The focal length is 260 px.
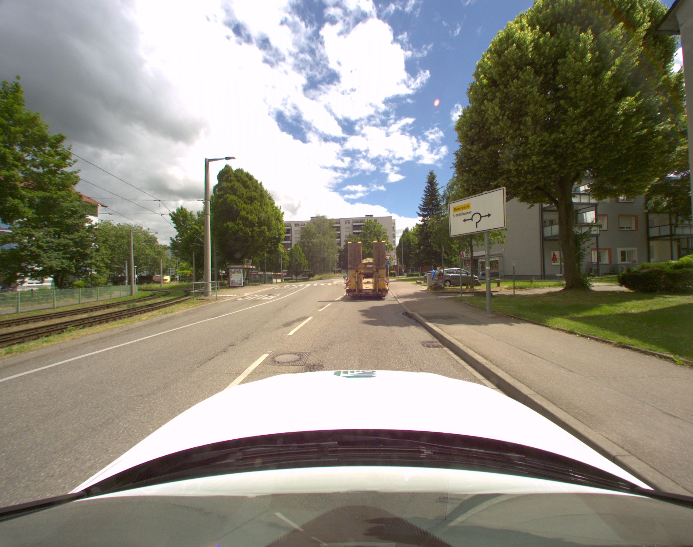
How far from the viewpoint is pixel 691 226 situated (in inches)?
323

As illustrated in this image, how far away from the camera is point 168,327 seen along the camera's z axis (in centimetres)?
783

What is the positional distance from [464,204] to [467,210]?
0.23 meters

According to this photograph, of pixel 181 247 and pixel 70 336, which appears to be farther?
pixel 181 247

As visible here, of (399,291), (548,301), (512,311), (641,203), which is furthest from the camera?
(641,203)

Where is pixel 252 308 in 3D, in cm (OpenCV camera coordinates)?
(-460, 167, 1211)

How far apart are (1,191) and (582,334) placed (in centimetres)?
2817

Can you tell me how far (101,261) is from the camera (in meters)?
26.7

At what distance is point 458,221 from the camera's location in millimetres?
9206

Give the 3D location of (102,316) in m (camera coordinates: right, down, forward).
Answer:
(-11.32, 2.01, 11.81)

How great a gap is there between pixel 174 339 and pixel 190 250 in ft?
165

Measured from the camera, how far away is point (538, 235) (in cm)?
2411

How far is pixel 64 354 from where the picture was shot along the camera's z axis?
203 inches

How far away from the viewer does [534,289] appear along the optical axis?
59.3 ft

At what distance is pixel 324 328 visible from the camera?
24.3 feet

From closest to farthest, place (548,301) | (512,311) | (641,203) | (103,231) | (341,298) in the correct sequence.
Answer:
(512,311)
(548,301)
(341,298)
(103,231)
(641,203)

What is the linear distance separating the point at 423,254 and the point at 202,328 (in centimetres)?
3347

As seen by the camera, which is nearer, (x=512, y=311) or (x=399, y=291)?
(x=512, y=311)

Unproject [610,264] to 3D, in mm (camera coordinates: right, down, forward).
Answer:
(25198, -692, 25229)

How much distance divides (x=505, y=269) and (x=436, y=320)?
25.1 meters

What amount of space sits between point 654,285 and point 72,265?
3757cm

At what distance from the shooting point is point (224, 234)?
28.8 m

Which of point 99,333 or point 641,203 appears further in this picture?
point 641,203
